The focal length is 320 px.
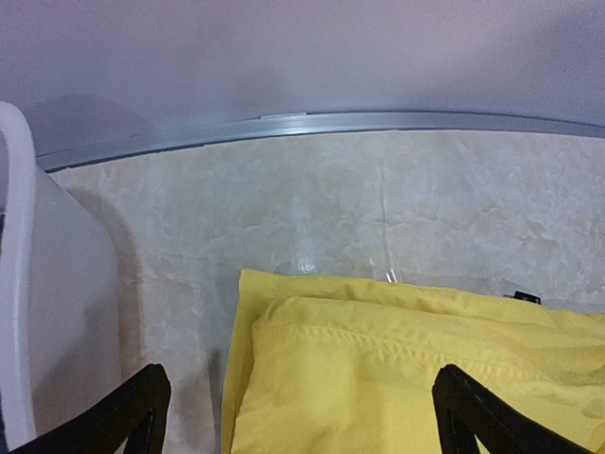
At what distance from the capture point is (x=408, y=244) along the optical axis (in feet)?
0.83

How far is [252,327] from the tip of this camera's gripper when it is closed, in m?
0.12

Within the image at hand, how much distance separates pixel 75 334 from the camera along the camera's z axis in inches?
5.79

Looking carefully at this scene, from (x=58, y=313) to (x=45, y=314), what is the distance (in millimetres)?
13

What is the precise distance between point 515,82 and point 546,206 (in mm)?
130

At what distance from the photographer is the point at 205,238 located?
0.825ft

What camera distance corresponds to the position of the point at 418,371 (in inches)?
7.19

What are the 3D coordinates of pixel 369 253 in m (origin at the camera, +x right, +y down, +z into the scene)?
(0.054, 0.025, 0.250)

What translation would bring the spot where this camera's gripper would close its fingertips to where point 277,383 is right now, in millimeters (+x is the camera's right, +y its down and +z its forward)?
(-15, 52, 98)

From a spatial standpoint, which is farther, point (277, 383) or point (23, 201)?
point (277, 383)

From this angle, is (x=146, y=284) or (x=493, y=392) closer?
(x=493, y=392)

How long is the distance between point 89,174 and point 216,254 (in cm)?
16.1

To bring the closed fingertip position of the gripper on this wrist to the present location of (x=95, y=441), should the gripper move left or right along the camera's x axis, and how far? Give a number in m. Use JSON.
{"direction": "left", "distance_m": 0.047}

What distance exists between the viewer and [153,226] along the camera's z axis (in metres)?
0.25

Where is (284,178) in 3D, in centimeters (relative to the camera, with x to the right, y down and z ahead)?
(-1.4, -3.6, 26.8)

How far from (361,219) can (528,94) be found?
0.24 meters

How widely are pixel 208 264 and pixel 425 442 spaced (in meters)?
0.22

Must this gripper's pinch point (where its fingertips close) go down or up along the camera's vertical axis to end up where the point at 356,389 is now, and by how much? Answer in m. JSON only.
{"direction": "down", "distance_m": 0.065}

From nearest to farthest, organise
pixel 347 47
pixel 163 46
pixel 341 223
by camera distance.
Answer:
pixel 163 46 → pixel 347 47 → pixel 341 223

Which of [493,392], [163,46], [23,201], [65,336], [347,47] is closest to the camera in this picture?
[23,201]

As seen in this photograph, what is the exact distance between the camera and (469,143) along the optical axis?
28.5 centimetres

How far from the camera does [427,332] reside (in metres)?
0.18

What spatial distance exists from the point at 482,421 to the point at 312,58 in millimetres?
246

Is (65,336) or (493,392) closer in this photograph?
(65,336)

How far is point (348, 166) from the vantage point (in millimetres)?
273

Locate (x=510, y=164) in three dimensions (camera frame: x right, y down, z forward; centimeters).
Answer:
(21.7, -5.9, 27.9)

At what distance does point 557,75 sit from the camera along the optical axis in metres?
0.23
